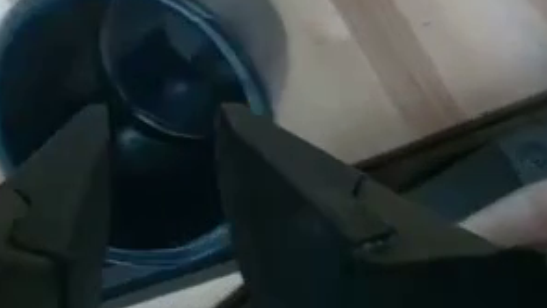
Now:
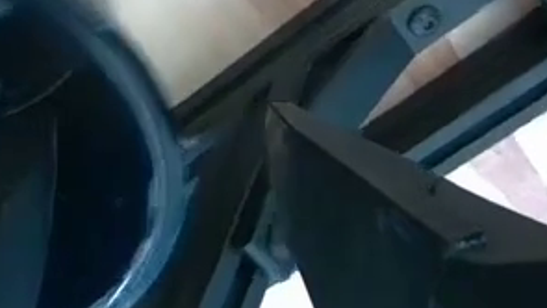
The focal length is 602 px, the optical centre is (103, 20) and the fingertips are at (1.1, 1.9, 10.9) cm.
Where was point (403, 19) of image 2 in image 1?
[513, 148]
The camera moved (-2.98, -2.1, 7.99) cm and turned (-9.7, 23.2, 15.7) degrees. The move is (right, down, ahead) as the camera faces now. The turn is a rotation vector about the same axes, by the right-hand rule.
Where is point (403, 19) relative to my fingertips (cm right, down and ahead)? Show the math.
In image 1: (513, 148)
Lens distortion: small
Corrected for the turn = (513, 148) rotated by (9.7, -23.2, -15.7) degrees = (224, -34)
Disparity in x = 224 - 403 = -179 px
Pixels from centre = 224 - 103 = 121 px
Depth = (focal length * move right - pixels from centre * move ahead) / disparity = (602 * (-2.98) - 121 * 7.99) / (-179) = (-1793.96 - 966.79) / (-179) = -2760.75 / (-179) = 15.4 cm
Right of the camera = (x - centre x) * depth / focal length = (403 - 103) * 15.4 / 602 = 7.7 cm
Down from the camera = (y - centre y) * depth / focal length = (19 - 20) * 15.4 / 602 = 0.0 cm
From the fingertips = (right, down, depth) - fingertips = (7.7, 0.0, 15.4) - (1.1, 1.9, 10.9) = (6.6, -1.9, 4.5) cm
Between the fingers? no
